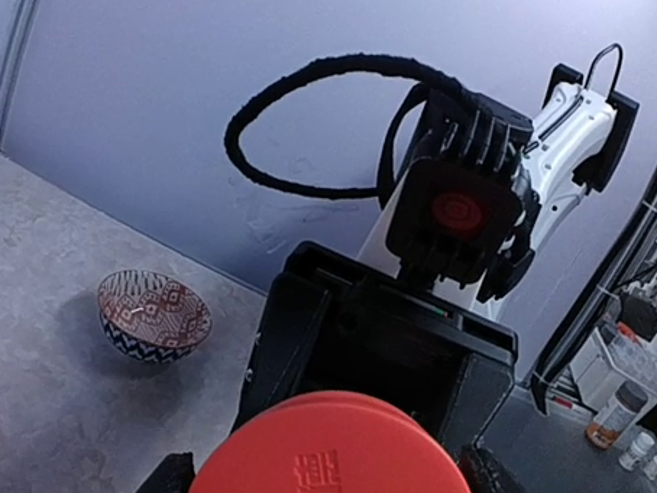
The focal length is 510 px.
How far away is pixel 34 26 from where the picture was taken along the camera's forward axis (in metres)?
0.694

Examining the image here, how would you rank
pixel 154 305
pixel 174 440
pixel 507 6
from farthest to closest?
pixel 507 6, pixel 154 305, pixel 174 440

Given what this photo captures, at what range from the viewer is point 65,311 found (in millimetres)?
485

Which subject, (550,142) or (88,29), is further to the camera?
(88,29)

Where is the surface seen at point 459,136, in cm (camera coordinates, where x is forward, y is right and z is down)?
(13.8, 3.7, -3.1)

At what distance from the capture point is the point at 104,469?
0.350m

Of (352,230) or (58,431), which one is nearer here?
(58,431)

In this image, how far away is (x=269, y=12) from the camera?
2.143ft

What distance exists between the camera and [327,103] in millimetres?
687

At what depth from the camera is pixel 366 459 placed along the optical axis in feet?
0.258

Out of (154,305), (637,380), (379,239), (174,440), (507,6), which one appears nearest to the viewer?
(379,239)

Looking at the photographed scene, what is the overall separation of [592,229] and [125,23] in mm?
771

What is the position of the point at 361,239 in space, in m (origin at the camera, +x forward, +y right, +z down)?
(0.750, 0.048, -0.011)

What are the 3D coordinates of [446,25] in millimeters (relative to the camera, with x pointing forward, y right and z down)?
(633, 160, -297)

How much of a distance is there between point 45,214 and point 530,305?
0.722m

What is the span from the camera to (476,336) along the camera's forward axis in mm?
195

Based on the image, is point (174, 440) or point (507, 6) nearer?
point (174, 440)

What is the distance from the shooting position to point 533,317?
759 mm

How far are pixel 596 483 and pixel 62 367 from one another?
689mm

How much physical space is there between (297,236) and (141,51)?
1.209ft

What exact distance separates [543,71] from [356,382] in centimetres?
59.9

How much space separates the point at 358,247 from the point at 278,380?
599 mm

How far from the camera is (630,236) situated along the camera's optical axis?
2.234 ft
